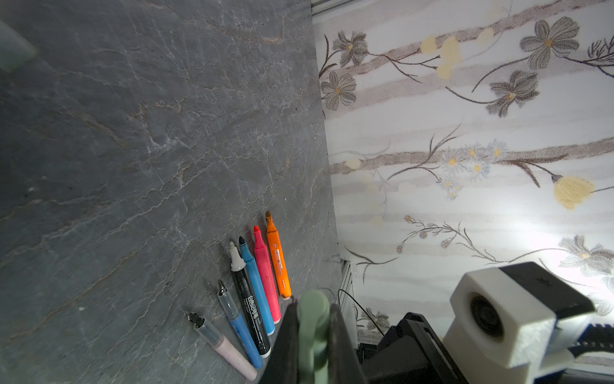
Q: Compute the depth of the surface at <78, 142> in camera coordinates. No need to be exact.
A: 0.12 m
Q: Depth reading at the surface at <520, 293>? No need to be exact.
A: 0.10 m
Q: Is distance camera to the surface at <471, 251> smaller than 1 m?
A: Yes
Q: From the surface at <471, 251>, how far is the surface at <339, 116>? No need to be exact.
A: 0.53 m
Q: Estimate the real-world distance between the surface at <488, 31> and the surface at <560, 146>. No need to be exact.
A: 0.30 m
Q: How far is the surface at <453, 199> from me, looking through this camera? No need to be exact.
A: 0.60 m
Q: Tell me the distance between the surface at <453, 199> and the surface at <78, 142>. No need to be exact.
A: 0.71 m
